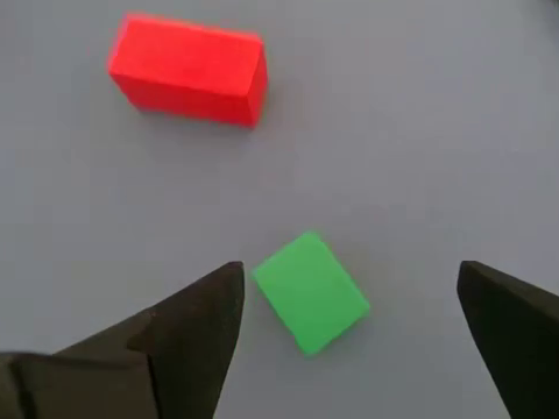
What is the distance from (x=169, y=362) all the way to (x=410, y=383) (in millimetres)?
118

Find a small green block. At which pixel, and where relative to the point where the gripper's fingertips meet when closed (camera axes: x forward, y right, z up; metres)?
(312, 290), offset (0.036, -0.008, -0.012)

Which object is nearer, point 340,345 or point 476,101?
point 340,345

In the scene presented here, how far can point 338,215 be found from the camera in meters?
0.172

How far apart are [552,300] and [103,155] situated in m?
0.187

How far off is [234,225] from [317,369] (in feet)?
0.234

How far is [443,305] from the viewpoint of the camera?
0.157m

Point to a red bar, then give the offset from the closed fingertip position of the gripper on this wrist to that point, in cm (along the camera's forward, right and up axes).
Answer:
[186, 70], offset (5.4, -5.9, 7.7)

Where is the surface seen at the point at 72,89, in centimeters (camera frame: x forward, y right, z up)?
(19.8, -10.3, 6.1)

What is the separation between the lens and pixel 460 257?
0.162 meters

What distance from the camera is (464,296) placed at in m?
0.098

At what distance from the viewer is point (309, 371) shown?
15.2 centimetres

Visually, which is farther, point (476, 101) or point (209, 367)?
point (476, 101)

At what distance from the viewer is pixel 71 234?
176 millimetres

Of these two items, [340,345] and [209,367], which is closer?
[209,367]

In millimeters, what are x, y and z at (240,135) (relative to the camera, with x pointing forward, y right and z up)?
(187, -19, 36)

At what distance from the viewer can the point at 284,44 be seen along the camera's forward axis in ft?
0.663

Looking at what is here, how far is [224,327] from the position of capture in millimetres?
89

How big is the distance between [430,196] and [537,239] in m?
0.053
